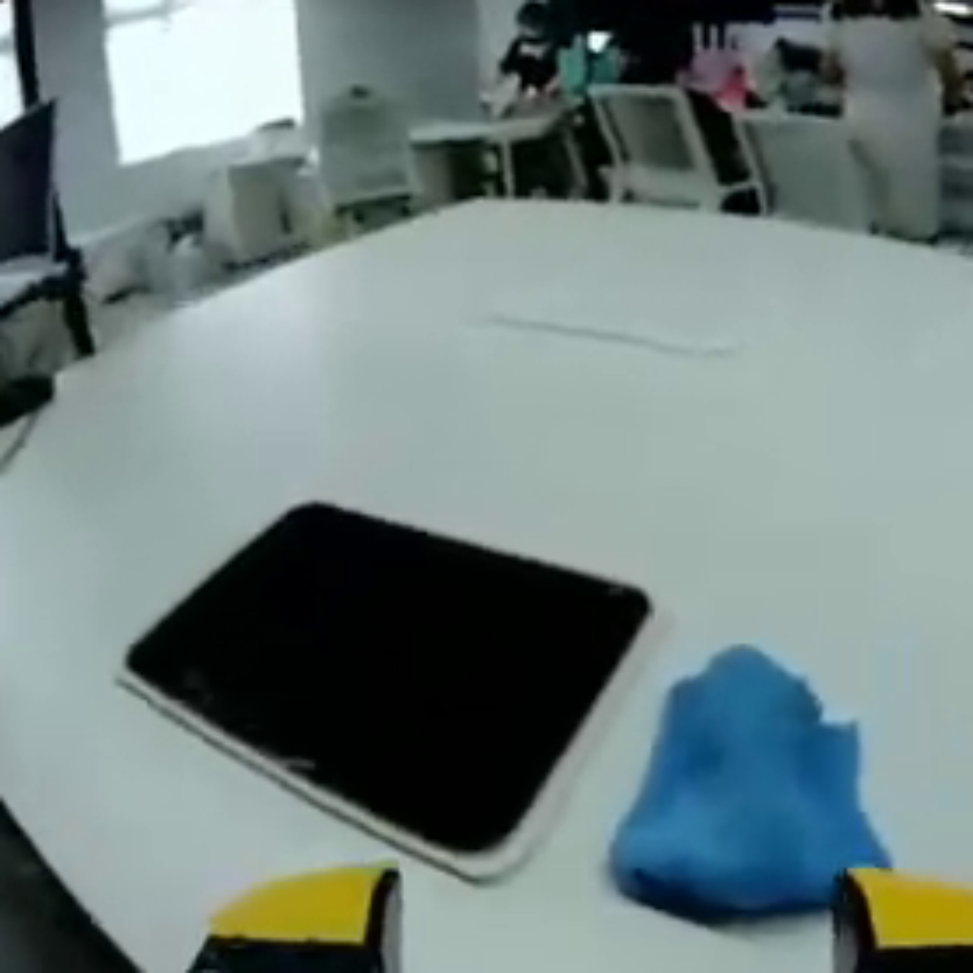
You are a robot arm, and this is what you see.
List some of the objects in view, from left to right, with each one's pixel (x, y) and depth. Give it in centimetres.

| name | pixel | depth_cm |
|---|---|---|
| office chair | [362, 152] | 323.4 |
| black tablet | [421, 687] | 29.5 |
| office chair | [659, 148] | 205.8 |
| blue cloth | [747, 803] | 22.3 |
| office chair | [810, 169] | 168.6 |

